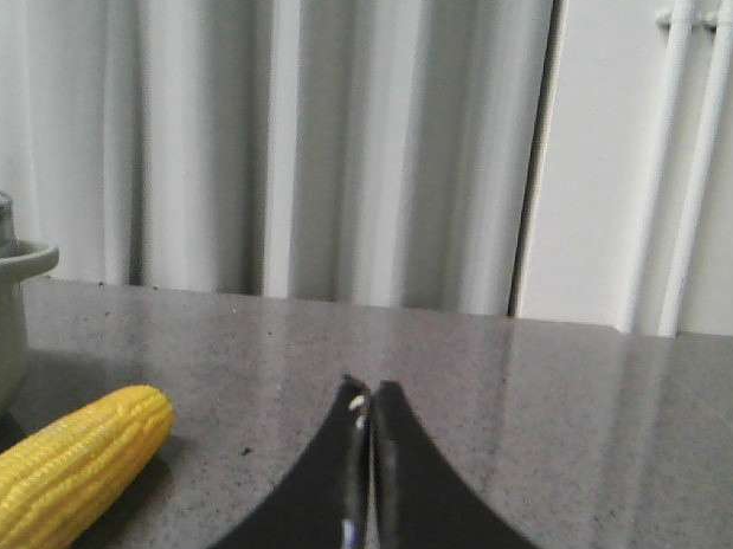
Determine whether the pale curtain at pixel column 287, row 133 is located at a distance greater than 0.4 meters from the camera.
yes
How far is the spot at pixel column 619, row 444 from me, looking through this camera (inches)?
16.4 inches
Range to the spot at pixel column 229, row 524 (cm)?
30.0 centimeters
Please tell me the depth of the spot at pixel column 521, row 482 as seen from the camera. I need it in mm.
360 millimeters
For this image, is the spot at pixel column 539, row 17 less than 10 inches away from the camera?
no
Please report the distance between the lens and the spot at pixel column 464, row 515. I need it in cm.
7.0 centimeters
